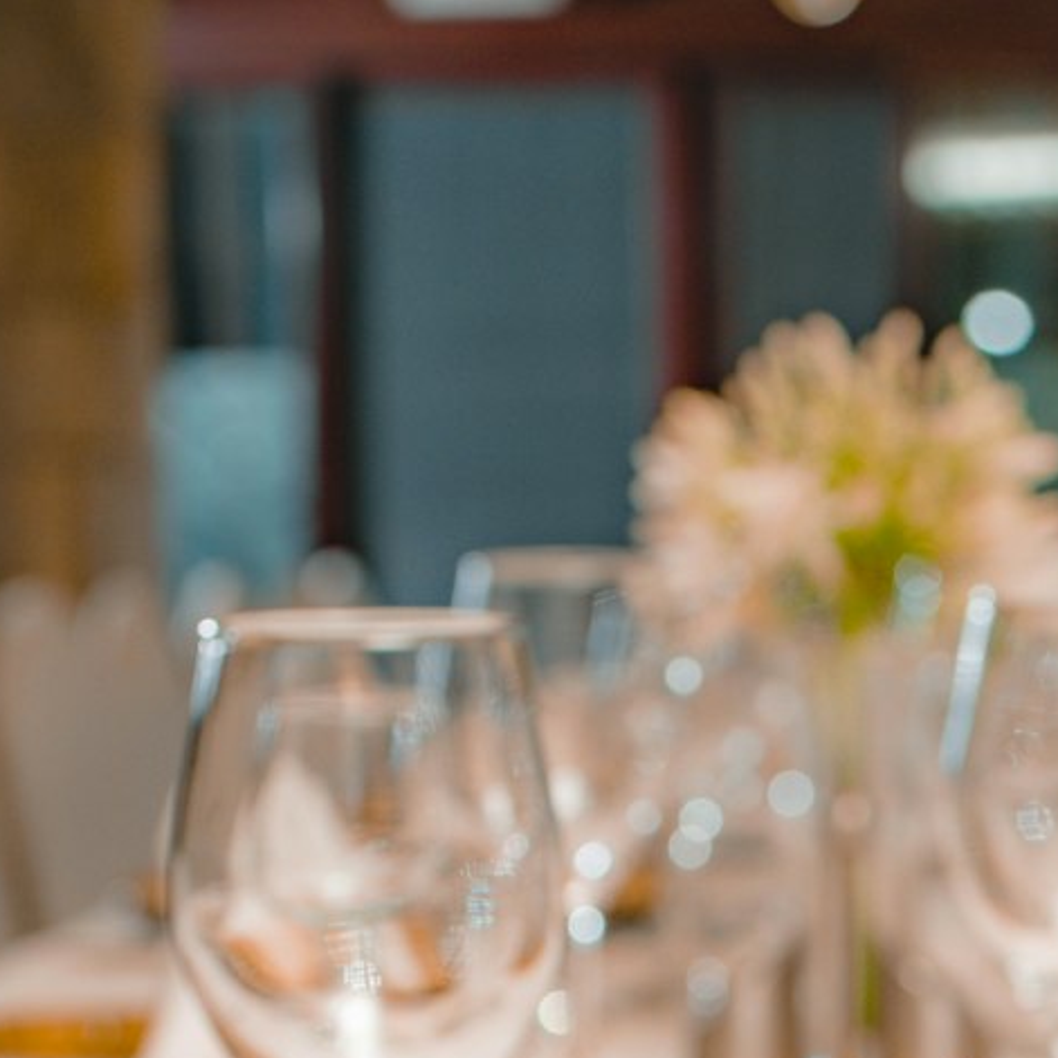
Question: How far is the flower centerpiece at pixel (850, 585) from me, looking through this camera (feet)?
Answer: Roughly 7.0 ft.

